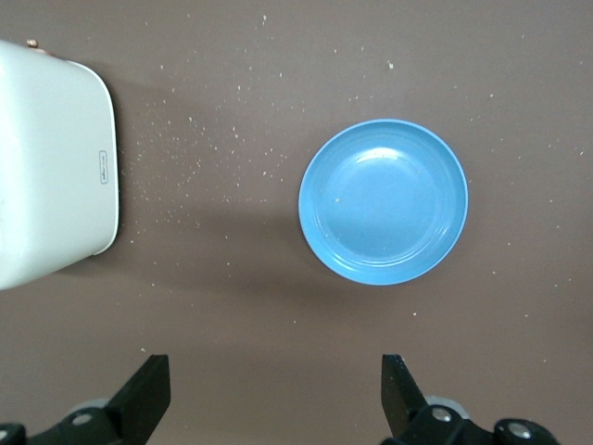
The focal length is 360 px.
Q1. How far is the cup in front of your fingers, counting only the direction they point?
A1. I can't tell, because I don't see any cup.

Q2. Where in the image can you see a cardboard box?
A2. I can't spot any cardboard box.

